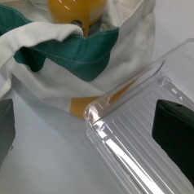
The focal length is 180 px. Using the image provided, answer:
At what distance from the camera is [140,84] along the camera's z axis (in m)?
0.276

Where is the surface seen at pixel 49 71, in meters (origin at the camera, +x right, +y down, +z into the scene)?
(-0.053, -0.029, 0.192)

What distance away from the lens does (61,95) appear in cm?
19.6

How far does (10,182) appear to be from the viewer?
20.4 cm

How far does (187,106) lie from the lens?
0.266 metres

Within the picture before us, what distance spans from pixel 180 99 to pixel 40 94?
7.65 inches

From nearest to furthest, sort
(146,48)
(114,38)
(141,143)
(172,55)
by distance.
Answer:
1. (114,38)
2. (146,48)
3. (141,143)
4. (172,55)

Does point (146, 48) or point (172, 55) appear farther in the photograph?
point (172, 55)

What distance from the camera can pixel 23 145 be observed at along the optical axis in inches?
8.83

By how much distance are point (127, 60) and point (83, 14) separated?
0.063 m

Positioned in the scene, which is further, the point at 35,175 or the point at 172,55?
the point at 172,55

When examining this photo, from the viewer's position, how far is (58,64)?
160 mm

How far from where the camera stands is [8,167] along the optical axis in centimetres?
21.1

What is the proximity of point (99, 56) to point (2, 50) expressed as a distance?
0.087 metres

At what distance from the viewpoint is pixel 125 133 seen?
24.1cm

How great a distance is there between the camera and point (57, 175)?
8.37 inches

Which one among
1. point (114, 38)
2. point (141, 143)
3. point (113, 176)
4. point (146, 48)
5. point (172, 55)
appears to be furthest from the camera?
point (172, 55)

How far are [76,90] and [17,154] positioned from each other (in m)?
0.119

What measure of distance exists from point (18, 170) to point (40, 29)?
173mm

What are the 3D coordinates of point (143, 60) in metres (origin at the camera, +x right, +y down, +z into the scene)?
(0.047, -0.038, 0.196)

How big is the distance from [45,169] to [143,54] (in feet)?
0.581

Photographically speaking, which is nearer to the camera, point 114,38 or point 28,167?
point 114,38

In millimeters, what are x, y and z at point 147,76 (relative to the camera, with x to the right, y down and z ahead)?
(74, -30, 283)
